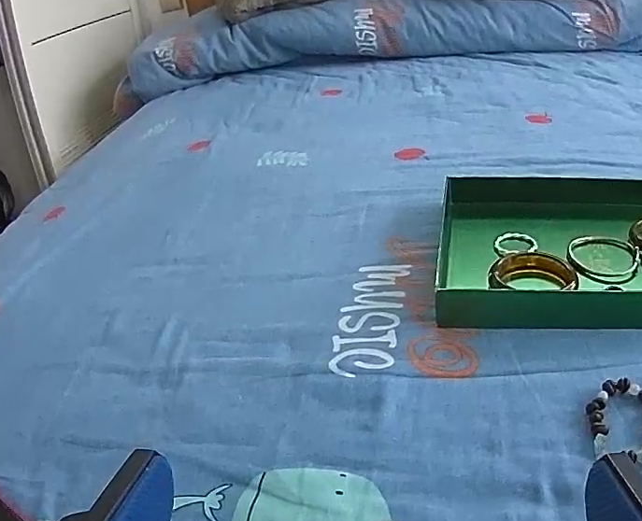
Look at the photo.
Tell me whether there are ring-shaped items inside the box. Yes, there are.
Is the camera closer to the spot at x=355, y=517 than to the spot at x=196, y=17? yes
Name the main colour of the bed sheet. The bed sheet is mainly blue.
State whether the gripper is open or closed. The gripper is open.
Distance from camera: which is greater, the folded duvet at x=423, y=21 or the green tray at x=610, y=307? the folded duvet
